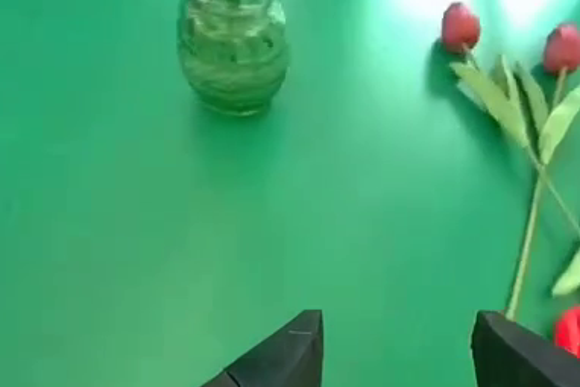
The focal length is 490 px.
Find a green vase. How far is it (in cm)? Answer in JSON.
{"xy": [234, 53], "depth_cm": 30.4}
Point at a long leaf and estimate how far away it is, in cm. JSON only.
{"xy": [497, 105], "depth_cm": 38.4}
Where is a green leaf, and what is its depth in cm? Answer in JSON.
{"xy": [562, 116], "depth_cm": 39.0}
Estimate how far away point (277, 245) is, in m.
0.312
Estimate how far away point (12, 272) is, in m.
0.278
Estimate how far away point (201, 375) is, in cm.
26.7
